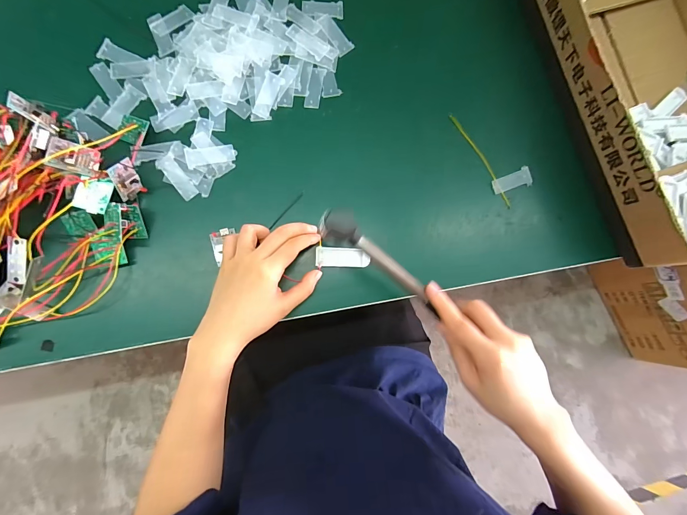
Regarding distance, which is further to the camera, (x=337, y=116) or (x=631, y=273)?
(x=631, y=273)

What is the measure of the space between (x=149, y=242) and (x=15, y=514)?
47.46 inches

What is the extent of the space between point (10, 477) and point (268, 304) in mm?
1242

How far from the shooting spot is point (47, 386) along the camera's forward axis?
0.939 m

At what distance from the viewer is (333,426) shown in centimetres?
34.6

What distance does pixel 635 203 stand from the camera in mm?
344

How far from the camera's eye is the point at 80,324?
318mm

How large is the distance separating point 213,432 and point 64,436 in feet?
3.361

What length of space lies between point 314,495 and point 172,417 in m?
0.147

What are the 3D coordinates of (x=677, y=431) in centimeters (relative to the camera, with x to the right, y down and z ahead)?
(121.1, 63.1, 118.3)

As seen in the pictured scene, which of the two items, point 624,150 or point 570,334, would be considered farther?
point 570,334

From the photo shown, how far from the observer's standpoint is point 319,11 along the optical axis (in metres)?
0.380

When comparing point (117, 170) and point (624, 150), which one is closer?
point (117, 170)

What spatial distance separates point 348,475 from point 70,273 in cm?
31.4

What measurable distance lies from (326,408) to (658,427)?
4.784ft

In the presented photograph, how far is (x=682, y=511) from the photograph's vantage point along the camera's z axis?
1.124 metres

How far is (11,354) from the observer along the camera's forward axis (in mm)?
307

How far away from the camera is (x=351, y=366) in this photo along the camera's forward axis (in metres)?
0.457

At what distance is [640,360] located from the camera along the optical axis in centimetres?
117.1

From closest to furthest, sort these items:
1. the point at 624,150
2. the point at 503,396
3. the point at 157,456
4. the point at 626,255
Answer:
the point at 503,396 → the point at 157,456 → the point at 624,150 → the point at 626,255

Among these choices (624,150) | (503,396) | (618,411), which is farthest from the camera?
(618,411)

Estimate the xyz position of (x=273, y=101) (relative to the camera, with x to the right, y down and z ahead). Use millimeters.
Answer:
(-77, -171, 358)

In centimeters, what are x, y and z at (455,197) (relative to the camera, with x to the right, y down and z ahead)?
(12.6, -6.8, 36.8)
